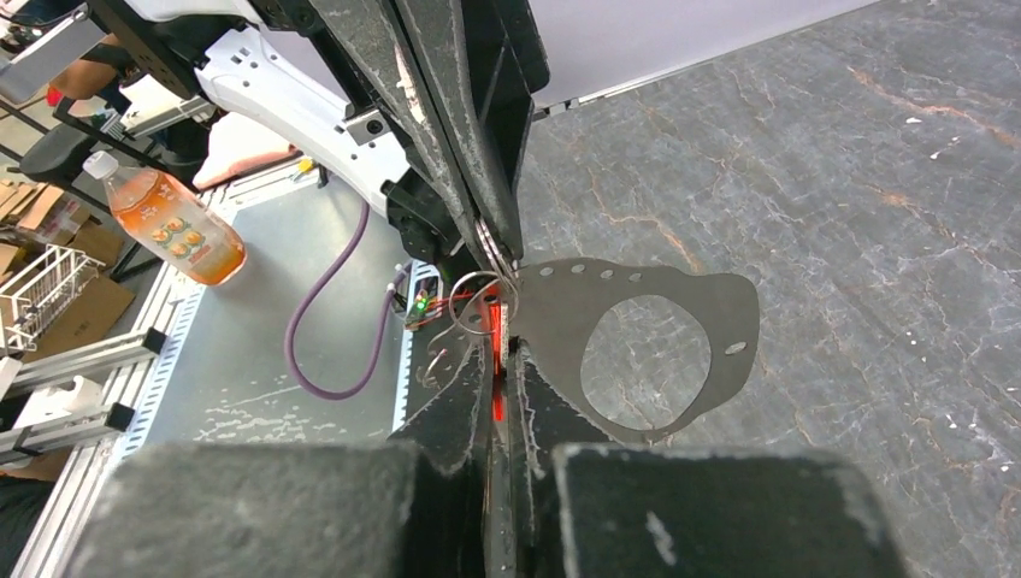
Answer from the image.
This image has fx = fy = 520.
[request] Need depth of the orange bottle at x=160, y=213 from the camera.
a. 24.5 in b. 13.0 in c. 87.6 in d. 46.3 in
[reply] a
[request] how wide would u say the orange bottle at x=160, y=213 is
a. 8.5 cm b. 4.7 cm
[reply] a
